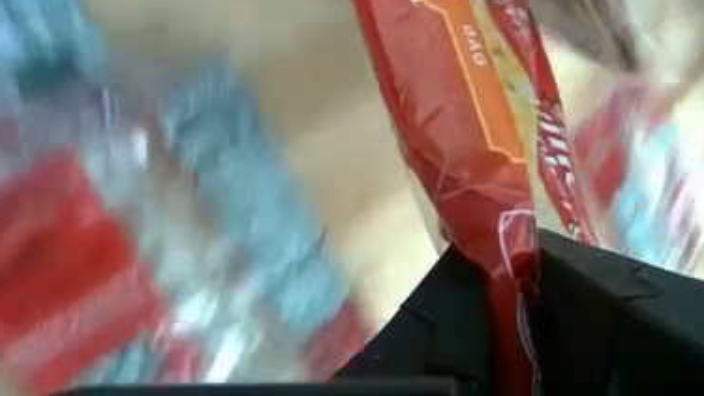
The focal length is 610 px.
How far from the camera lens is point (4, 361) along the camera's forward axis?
195mm

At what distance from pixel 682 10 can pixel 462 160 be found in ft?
1.626

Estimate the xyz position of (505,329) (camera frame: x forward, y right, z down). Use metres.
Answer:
(0.083, 0.021, 0.018)

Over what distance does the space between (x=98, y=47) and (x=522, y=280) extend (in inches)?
6.98

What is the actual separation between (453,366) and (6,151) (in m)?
0.177

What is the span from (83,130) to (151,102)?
24mm

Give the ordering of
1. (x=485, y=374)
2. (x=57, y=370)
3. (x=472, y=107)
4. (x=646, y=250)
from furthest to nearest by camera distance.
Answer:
(x=646, y=250)
(x=57, y=370)
(x=472, y=107)
(x=485, y=374)

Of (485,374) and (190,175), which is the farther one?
(190,175)

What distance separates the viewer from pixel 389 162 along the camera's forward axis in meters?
0.298

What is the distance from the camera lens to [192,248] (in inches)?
9.16

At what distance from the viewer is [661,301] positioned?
0.058 m

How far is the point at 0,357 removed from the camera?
0.636 ft

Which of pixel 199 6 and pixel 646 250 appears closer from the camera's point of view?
pixel 199 6

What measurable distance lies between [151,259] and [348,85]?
0.115 m

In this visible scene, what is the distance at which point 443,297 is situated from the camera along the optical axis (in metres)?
0.078

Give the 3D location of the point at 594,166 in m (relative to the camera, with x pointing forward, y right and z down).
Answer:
(0.379, 0.158, -0.020)

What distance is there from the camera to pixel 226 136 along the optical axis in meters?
0.241

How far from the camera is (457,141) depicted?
9.3 centimetres

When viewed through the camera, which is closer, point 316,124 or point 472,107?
point 472,107

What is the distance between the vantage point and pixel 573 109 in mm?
370

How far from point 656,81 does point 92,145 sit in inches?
16.00

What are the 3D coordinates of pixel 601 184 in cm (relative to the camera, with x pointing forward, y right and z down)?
(38.3, 16.5, -0.8)

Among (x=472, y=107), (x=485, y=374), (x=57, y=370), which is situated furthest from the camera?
(x=57, y=370)
